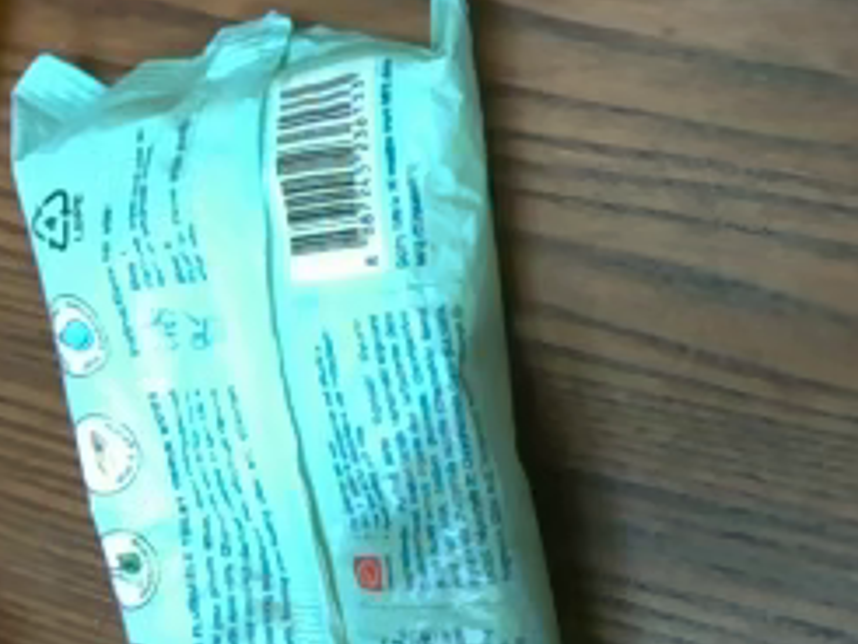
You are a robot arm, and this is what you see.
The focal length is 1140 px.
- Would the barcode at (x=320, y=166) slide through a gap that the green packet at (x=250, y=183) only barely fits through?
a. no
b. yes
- b. yes
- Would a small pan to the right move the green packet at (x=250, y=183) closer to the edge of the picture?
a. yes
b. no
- a. yes
